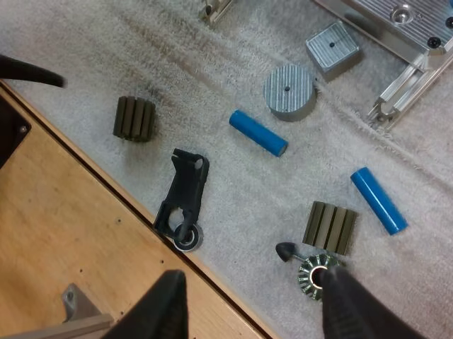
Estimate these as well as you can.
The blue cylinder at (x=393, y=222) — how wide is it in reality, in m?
0.017 m
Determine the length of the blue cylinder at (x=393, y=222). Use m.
0.064 m
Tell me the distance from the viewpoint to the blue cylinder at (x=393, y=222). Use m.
0.383 m
